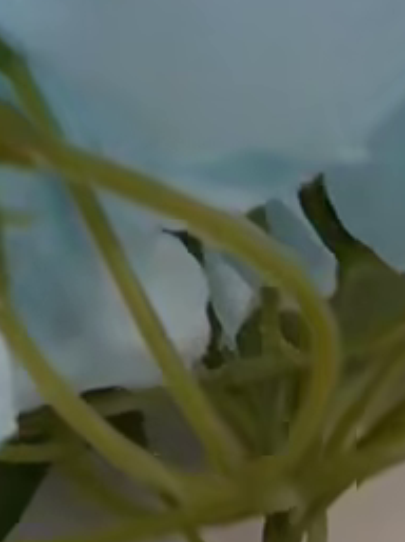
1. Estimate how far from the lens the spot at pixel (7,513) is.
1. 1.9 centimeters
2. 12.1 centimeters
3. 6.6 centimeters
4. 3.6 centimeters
2.
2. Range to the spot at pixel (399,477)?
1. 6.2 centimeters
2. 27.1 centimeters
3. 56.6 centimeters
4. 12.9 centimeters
4.
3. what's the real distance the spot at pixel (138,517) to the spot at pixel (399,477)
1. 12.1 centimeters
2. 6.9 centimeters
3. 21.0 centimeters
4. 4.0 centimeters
4.
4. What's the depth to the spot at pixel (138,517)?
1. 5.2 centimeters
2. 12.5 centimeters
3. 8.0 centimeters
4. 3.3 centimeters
2.
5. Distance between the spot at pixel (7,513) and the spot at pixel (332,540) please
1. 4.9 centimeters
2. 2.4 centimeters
1.
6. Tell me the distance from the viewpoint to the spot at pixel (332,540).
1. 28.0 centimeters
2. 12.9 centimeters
2.
